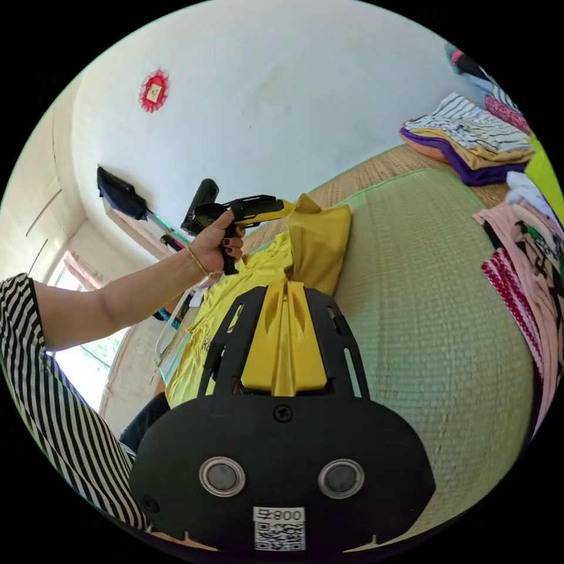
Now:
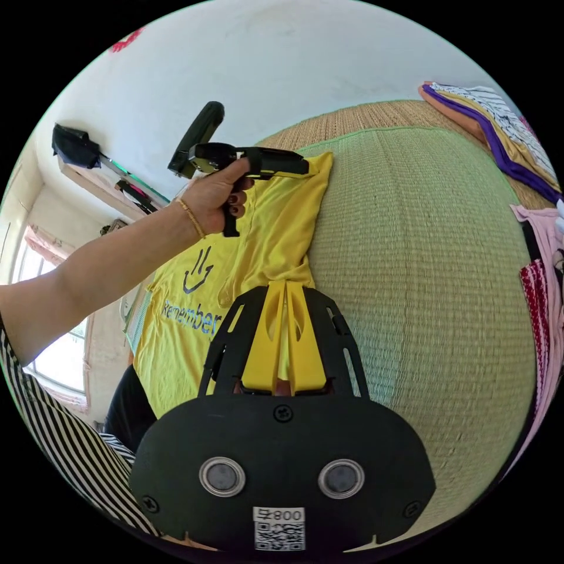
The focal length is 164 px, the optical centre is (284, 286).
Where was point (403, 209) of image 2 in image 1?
[379, 253]
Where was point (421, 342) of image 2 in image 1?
[392, 341]
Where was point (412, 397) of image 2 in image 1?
[389, 383]
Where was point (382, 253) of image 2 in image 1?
[363, 287]
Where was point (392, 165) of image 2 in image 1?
[375, 219]
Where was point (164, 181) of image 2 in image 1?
hidden
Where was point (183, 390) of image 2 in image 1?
hidden
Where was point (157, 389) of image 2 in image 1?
hidden
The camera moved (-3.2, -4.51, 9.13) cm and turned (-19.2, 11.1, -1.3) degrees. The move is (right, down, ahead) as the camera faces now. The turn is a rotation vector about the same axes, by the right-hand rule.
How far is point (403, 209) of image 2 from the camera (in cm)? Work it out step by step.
In image 1: (379, 253)
Lens distortion: too large to triangulate
Estimated depth ≈ 16.3 cm
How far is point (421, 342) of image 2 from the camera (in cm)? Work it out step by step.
In image 1: (392, 341)
Lens distortion: too large to triangulate
Estimated depth ≈ 11.6 cm
